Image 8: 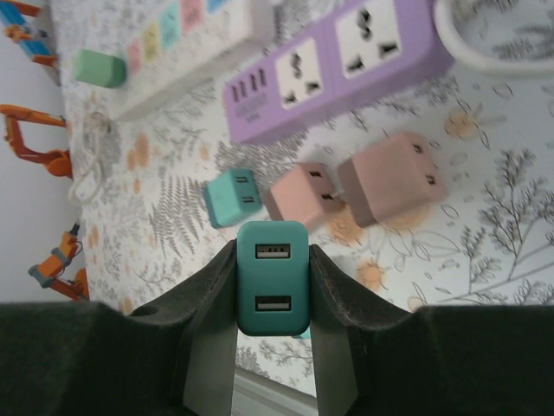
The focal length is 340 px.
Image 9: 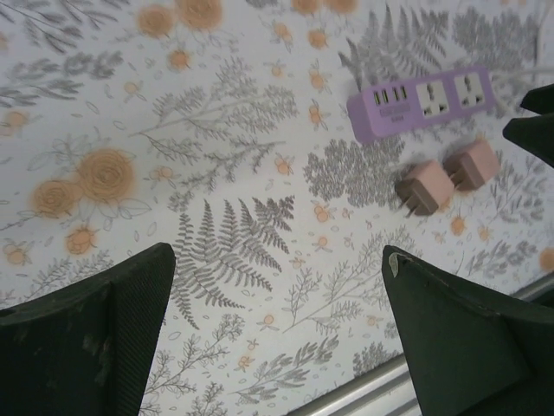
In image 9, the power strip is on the right.
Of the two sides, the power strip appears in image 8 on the right.
